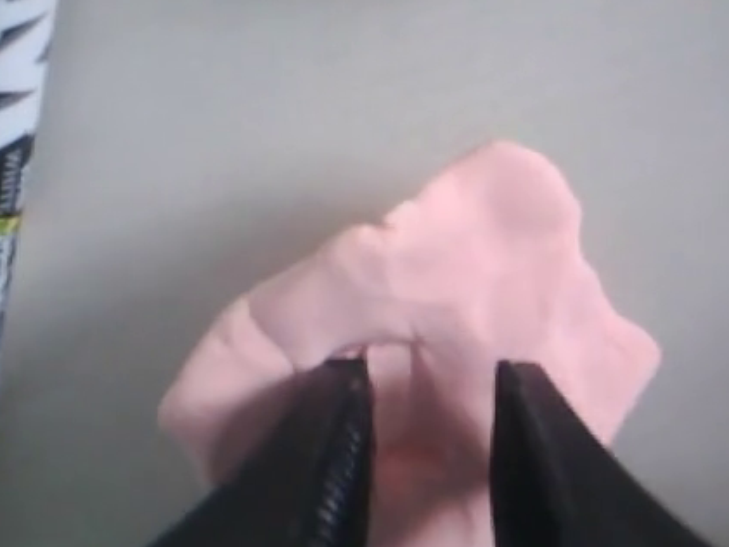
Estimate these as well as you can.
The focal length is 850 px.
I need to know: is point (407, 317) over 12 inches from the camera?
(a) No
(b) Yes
a
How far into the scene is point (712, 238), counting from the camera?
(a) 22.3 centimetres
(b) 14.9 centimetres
b
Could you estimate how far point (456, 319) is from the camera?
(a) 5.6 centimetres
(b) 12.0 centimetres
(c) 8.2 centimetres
b
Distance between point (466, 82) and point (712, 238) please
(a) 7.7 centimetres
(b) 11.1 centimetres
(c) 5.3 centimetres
c
